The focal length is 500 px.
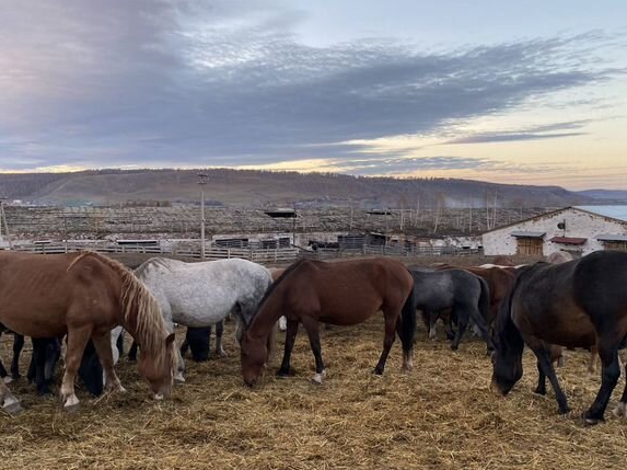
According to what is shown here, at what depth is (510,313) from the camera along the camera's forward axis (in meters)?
6.12

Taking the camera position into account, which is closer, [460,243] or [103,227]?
[460,243]

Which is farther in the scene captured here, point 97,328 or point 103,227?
point 103,227

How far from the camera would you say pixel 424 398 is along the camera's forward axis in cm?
606

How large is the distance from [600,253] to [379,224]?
67202mm

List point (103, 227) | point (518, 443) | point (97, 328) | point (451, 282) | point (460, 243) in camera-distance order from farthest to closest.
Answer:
1. point (103, 227)
2. point (460, 243)
3. point (451, 282)
4. point (97, 328)
5. point (518, 443)

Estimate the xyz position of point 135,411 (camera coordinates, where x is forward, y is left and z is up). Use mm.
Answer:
(5557, 2027, -2004)

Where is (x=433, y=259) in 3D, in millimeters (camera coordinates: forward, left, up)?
(29123, -7026, -1427)

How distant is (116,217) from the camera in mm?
73807

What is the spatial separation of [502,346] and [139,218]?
7239cm

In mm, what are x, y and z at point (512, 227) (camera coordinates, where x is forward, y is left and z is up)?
(34090, -13558, 499)

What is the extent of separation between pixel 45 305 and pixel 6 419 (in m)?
1.25

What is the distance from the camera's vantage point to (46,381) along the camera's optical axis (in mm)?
6398

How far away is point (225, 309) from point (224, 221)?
6114cm

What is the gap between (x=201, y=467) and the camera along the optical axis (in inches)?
162

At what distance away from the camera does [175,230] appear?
52.3m

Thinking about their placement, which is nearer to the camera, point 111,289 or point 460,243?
point 111,289

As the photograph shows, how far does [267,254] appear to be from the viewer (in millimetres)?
28108

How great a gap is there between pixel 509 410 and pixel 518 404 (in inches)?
12.2

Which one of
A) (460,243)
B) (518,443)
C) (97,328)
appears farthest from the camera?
(460,243)

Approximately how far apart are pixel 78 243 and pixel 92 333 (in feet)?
98.9

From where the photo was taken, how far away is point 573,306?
17.4ft

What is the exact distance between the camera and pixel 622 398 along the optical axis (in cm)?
553
